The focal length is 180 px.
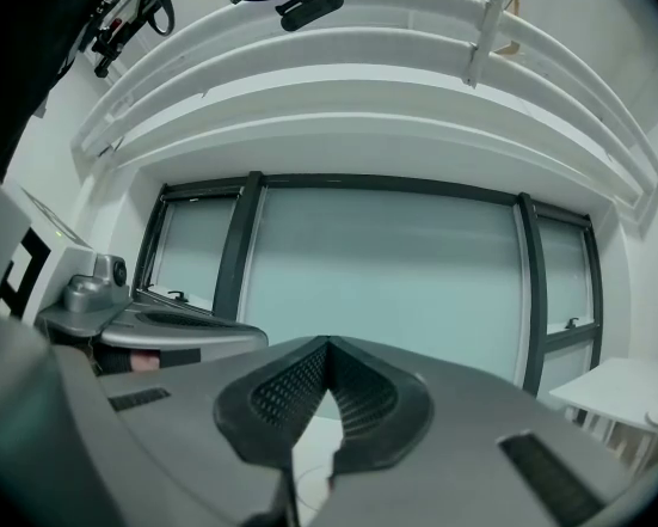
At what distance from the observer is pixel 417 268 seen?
832mm

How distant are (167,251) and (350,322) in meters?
1.336

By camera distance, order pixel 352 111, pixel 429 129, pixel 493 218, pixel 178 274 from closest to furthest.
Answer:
pixel 429 129, pixel 352 111, pixel 493 218, pixel 178 274

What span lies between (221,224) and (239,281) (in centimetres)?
42.5

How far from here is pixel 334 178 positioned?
2.964ft

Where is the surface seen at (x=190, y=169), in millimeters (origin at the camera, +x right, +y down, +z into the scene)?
(-888, -590, 893)

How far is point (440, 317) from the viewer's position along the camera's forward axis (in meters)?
0.778

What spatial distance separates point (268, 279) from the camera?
0.905m

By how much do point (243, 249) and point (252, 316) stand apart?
1.146 feet

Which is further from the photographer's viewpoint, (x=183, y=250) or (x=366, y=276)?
(x=183, y=250)

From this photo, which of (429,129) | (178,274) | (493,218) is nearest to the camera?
(429,129)

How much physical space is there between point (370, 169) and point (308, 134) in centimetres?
35.9

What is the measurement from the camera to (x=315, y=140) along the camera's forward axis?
0.683 m

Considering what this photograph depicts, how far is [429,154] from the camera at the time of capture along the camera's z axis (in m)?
0.668

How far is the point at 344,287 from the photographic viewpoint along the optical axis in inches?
33.75

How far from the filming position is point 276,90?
1.989 feet

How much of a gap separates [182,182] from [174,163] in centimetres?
25.2

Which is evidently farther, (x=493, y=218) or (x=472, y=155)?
(x=493, y=218)

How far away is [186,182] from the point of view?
1040mm

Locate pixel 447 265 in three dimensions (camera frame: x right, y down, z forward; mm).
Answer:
(590, 19, 814)

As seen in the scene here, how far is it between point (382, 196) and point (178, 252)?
1.370 m

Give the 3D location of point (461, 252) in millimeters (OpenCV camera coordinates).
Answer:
(684, -47, 813)

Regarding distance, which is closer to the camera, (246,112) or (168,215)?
(246,112)
